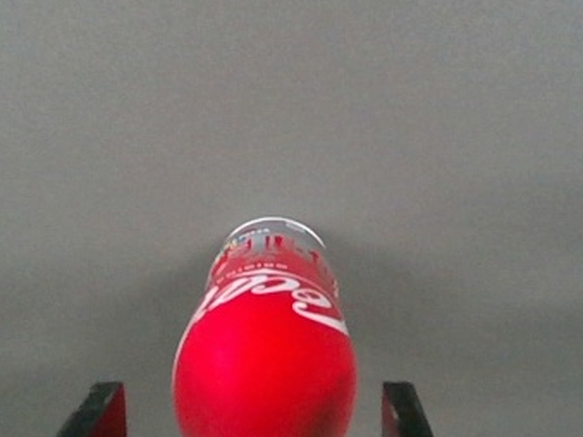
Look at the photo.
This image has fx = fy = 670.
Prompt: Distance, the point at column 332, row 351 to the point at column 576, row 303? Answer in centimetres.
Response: ~17.4 centimetres

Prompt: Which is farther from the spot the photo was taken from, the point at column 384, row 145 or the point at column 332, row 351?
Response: the point at column 384, row 145

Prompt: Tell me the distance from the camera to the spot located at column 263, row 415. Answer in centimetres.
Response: ~14.6 centimetres

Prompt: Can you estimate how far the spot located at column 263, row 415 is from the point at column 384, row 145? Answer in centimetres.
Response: ~16.4 centimetres

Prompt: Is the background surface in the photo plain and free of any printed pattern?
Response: Yes, it is plain.

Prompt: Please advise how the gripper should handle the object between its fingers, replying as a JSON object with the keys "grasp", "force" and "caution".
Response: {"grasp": "Close both fingers evenly on opposite sides of the curved body", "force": "Gentle but firm", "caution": "Avoid squeezing hard, as the thin wall may dent"}

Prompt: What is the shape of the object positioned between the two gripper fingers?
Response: It is roughly cylindrical.

